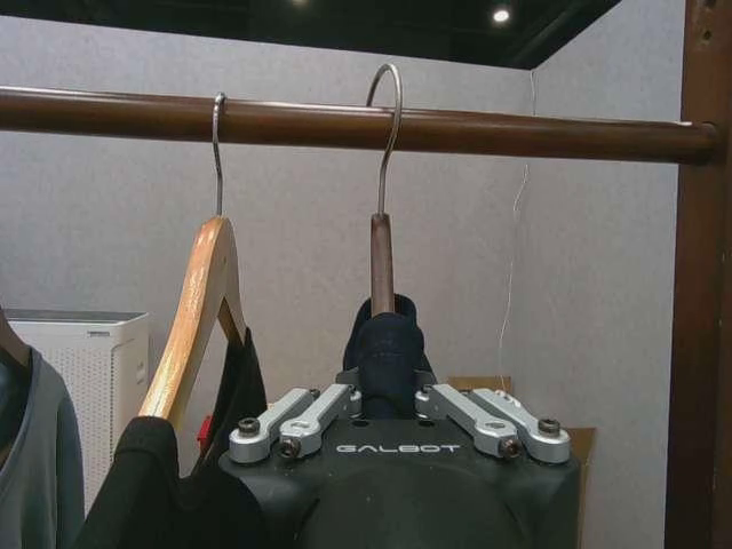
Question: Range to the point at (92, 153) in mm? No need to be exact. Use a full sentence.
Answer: In camera coordinates, the point at (92, 153) has a depth of 1172 mm.

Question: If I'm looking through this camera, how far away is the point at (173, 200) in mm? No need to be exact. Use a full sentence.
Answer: The scene depth at the point at (173, 200) is 1194 mm.

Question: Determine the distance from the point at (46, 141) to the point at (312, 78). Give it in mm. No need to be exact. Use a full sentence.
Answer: The point at (46, 141) and the point at (312, 78) are 716 mm apart.

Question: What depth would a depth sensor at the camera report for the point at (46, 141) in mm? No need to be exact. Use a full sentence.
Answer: The scene depth at the point at (46, 141) is 1161 mm.

